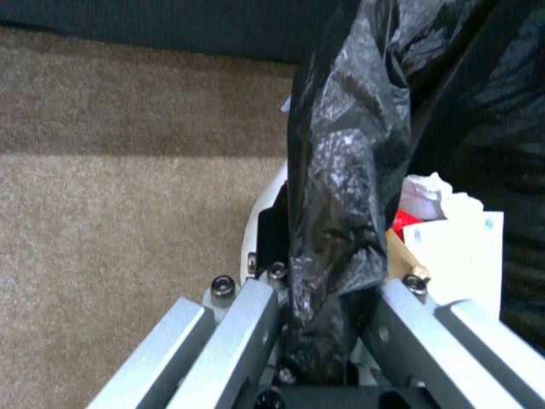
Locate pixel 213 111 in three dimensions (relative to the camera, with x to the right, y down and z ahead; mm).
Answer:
(-92, -110, 448)

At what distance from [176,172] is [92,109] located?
0.133 meters

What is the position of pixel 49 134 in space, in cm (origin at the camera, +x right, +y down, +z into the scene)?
(-29.4, -6.8, 36.6)

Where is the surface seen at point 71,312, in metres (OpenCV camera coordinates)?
(-0.236, 0.097, 0.325)

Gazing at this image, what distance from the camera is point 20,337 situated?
1.003 feet

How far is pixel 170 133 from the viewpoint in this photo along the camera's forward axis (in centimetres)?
41.6

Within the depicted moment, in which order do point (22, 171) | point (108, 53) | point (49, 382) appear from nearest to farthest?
1. point (49, 382)
2. point (22, 171)
3. point (108, 53)

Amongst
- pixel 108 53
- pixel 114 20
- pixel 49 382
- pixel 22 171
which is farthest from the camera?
pixel 108 53

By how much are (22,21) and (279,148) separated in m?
0.329

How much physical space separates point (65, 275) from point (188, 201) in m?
0.160

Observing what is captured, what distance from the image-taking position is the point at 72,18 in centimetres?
20.6

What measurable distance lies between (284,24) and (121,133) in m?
0.277

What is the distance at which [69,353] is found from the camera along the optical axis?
31.5 cm

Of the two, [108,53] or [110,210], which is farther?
[108,53]

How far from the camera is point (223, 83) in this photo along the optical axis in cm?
46.7

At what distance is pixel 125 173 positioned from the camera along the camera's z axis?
0.383 m

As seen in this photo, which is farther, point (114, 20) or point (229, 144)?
point (229, 144)

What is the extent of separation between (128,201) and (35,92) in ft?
0.550

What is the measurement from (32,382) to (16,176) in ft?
0.606

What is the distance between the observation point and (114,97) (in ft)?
1.330

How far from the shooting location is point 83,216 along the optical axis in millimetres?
354

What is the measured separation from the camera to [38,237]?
334mm

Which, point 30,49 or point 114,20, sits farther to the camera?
point 30,49
